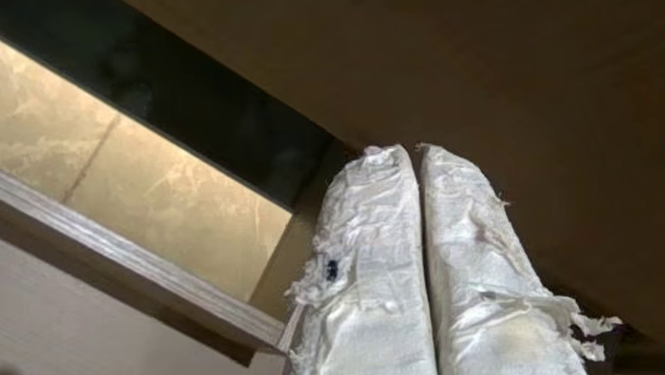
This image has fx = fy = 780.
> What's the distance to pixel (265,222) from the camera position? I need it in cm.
Close to 69 centimetres.
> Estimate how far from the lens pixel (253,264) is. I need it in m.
Depth: 0.67 metres.
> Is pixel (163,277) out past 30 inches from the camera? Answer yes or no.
no
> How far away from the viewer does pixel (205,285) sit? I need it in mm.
Roughly 543 millimetres.
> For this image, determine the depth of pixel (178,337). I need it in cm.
Looks like 62 centimetres.
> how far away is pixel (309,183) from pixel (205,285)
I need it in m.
0.20 metres
